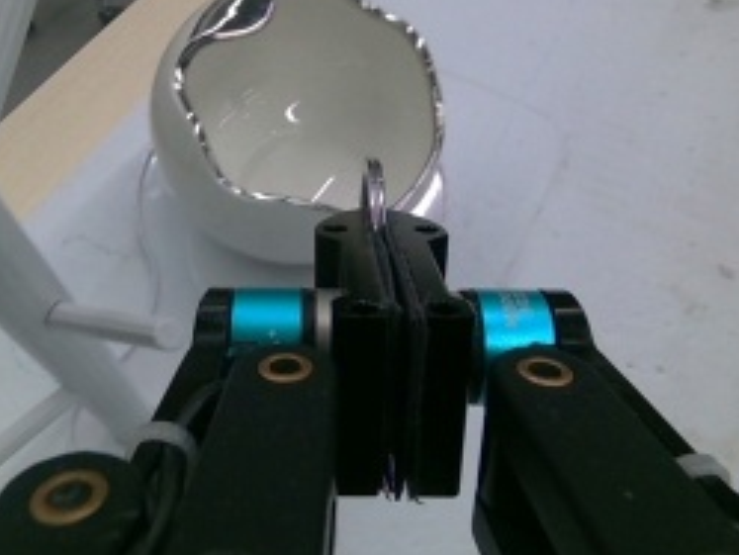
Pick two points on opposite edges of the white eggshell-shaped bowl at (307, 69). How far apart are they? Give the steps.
True span ≈ 13.5 cm
Edge pixels: (166, 178), (425, 45)
Apparent span = √((425 − 166)² + (178 − 45)²) = 291 px
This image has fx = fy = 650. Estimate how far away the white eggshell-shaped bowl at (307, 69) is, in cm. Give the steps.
Distance from the camera = focal length × true span ÷ apparent span = 650 × 13.5 ÷ 291 = 30.2 cm
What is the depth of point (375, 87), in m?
0.319
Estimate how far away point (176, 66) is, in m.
0.254
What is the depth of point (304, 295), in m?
0.094
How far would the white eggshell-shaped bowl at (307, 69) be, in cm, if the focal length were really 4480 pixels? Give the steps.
Distance from the camera = focal length × true span ÷ apparent span = 4480 × 13.5 ÷ 291 = 207.8 cm
